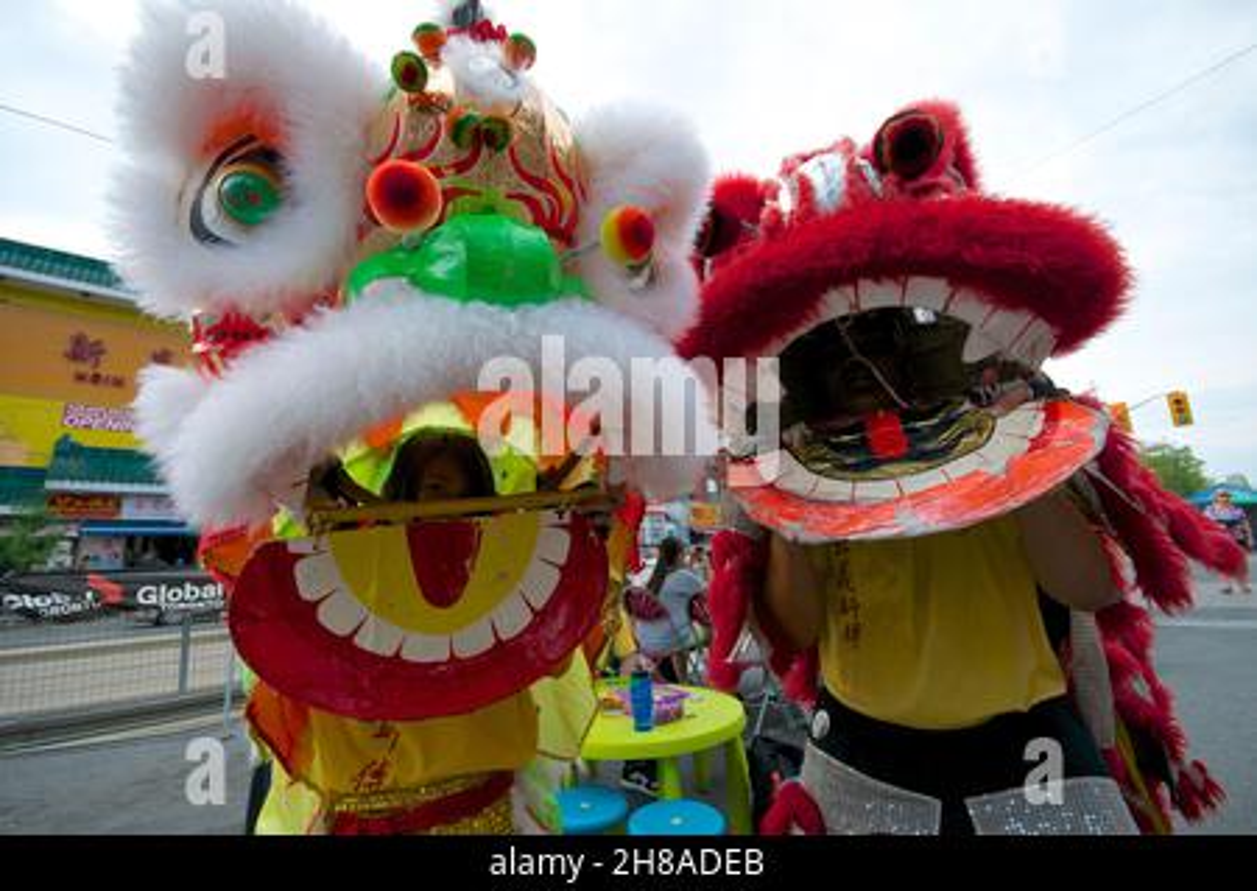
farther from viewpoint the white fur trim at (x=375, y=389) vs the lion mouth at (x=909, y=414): The lion mouth
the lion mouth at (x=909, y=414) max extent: 51.3 cm
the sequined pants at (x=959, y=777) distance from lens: 114.6 cm
